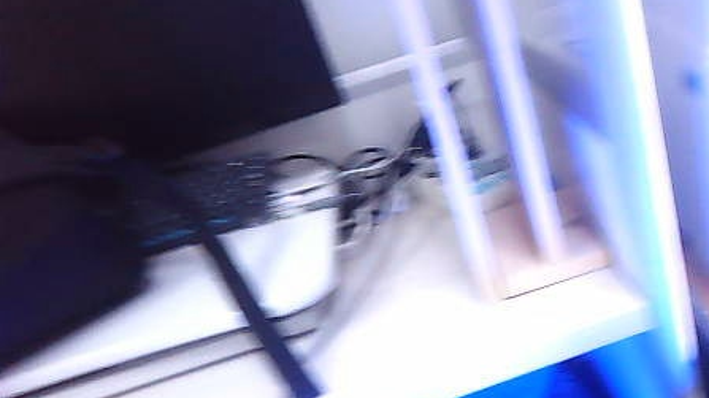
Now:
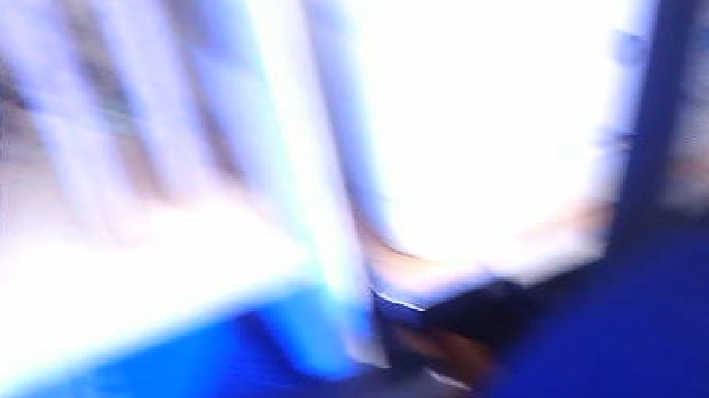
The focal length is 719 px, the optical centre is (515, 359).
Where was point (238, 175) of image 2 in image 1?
[596, 233]
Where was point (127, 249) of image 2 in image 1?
[496, 298]
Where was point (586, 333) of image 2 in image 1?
out of view
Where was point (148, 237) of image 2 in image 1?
[512, 287]
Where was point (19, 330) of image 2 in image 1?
[413, 364]
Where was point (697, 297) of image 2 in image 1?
out of view
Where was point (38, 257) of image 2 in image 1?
[428, 302]
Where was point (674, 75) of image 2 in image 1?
out of view
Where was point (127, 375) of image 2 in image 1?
out of view
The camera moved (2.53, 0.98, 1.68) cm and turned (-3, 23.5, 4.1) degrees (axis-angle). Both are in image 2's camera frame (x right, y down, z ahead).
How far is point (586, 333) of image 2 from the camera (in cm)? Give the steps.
Same point in image 1: out of view, so can't triangulate
Estimated depth ≈ 45.7 cm
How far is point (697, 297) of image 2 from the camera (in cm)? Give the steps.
Same point in image 1: out of view, so can't triangulate
Estimated depth ≈ 39.8 cm
